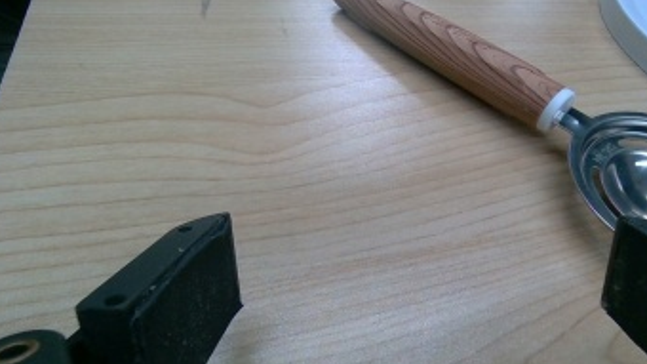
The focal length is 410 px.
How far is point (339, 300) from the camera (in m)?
0.12
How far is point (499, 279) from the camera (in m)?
0.13
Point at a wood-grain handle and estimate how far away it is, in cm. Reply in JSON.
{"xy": [486, 69], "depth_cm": 16.0}
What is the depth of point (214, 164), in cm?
13.9
